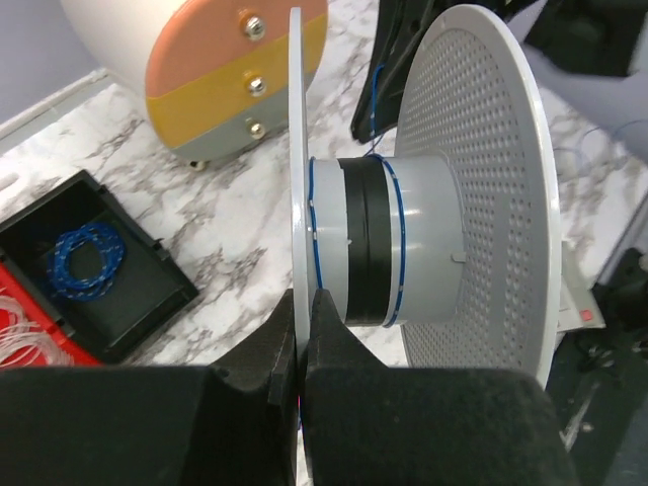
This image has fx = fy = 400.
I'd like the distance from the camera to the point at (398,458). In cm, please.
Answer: 2.9
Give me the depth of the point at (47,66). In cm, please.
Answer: 51.2
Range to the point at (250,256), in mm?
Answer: 509
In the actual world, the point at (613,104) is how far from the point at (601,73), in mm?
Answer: 484
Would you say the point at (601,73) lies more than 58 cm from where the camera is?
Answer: nope
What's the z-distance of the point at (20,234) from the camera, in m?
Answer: 0.415
